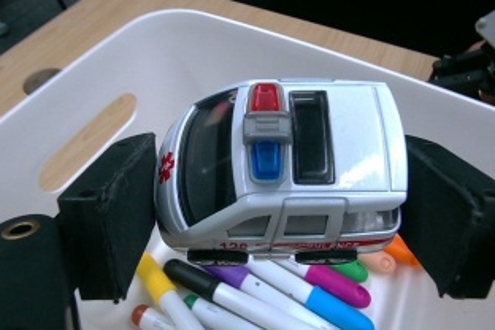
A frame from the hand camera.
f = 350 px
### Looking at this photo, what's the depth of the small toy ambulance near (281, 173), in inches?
3.2

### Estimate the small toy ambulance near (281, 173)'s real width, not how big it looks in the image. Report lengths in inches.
2.6

